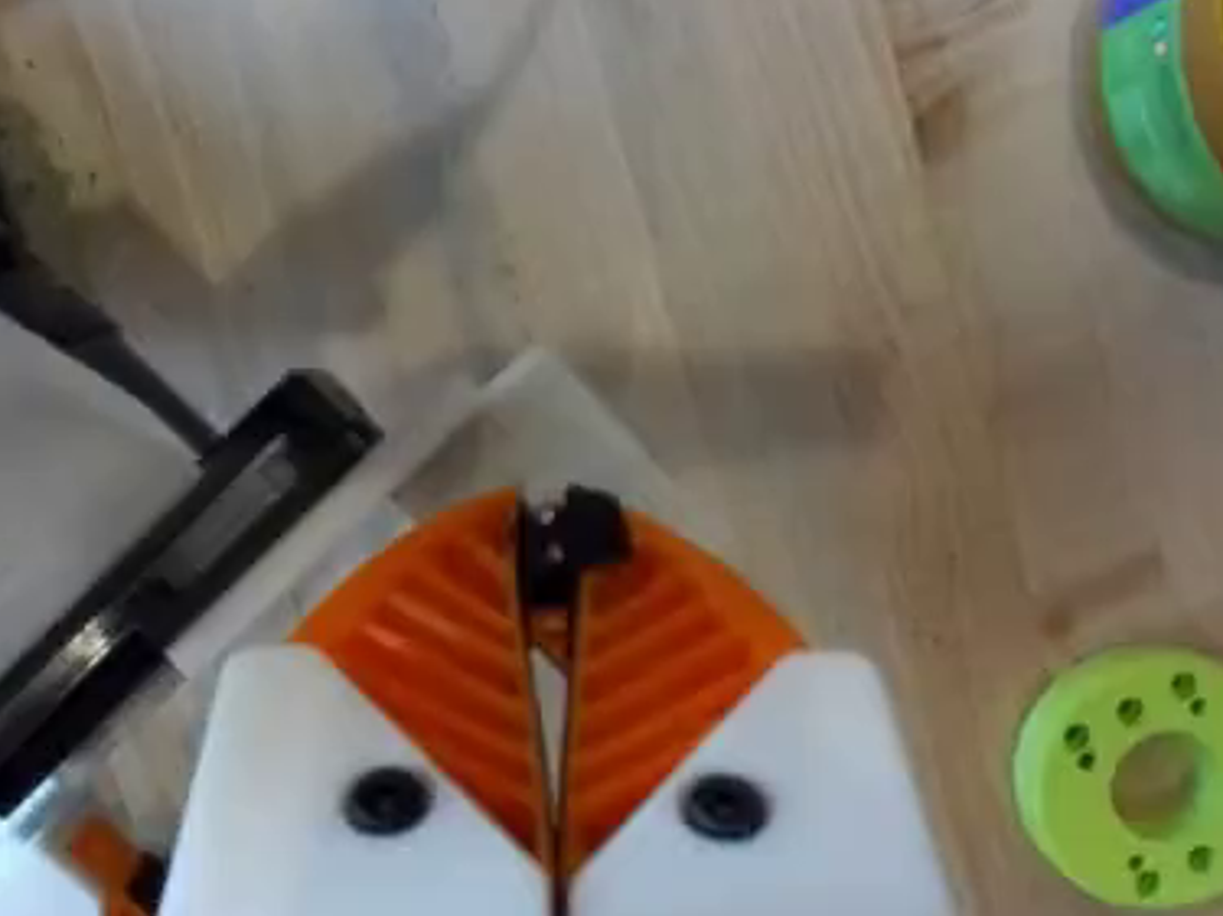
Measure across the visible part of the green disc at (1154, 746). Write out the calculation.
Real size ~ 8.6 cm
Edges: (1154, 650), (1154, 907)
Apparent size = 907 - 650 = 257 px
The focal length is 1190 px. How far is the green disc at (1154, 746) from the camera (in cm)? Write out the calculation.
Depth = focal length * real size / apparent size = 1190 * 8.6 / 257 = 39.8 cm
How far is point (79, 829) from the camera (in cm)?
24.2
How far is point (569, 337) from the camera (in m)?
0.398
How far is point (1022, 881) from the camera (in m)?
0.415
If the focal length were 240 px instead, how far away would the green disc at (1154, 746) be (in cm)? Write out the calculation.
Depth = focal length * real size / apparent size = 240 * 8.6 / 257 = 8.0 cm
